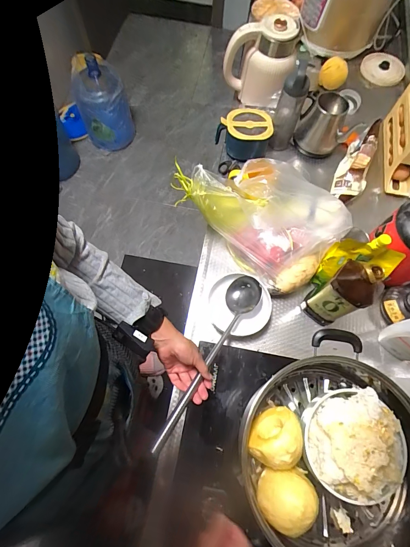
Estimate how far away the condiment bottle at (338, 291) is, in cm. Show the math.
Endpoints: (314, 321), (379, 267)
Physical size ≈ 17.7 cm
Apparent size = √((379 - 314)² + (321 - 267)²) = 85 px
Focal length ≈ 310 px
Depth = focal length × physical size / apparent size = 310 × 17.7 / 85 = 64.6 cm
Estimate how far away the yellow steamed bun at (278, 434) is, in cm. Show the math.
Endpoints: (275, 406), (275, 470)
Physical size ≈ 10.0 cm
Apparent size = 470 - 406 = 64 px
Depth = focal length × physical size / apparent size = 310 × 10.0 / 64 = 48.4 cm
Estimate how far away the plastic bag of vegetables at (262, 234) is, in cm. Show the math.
Endpoints: (174, 160), (317, 267)
Physical size ≈ 44.5 cm
Apparent size = √((317 - 174)² + (267 - 160)²) = 179 px
Depth = focal length × physical size / apparent size = 310 × 44.5 / 179 = 77.1 cm
